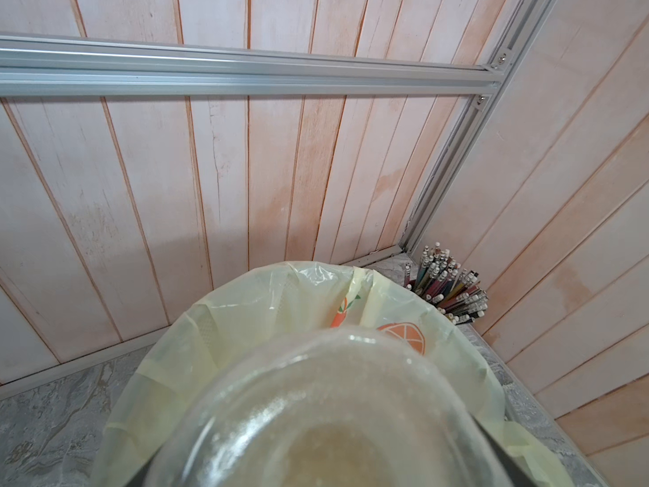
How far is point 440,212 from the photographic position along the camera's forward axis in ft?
2.220

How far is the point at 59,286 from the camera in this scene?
1.228ft

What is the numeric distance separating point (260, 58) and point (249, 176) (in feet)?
0.500

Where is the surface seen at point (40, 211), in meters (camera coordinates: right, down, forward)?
(-0.289, -0.031, 0.313)

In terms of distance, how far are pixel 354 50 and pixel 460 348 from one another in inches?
13.50

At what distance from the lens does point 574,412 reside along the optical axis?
535mm

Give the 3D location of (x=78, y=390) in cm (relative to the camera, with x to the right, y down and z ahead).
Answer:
(-33.3, 18.7, 41.1)

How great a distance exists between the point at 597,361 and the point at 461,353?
1.465 ft

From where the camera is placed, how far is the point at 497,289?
1.992 ft

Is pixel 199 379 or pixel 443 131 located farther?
pixel 443 131

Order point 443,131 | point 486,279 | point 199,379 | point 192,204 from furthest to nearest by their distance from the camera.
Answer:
point 486,279
point 443,131
point 192,204
point 199,379

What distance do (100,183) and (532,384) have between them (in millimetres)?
782

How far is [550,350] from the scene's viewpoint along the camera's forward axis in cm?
54.7

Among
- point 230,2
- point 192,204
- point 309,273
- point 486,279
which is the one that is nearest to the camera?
point 309,273

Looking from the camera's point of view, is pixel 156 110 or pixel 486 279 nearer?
pixel 156 110

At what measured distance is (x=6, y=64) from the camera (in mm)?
207

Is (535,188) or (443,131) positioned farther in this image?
(443,131)

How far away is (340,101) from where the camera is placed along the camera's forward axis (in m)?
0.416

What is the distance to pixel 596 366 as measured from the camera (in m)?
0.492

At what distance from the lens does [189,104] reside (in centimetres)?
32.6

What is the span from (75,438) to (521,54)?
815 millimetres

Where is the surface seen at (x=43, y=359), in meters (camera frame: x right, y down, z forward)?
(-0.395, 0.153, 0.429)

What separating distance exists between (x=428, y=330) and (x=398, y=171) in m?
0.380
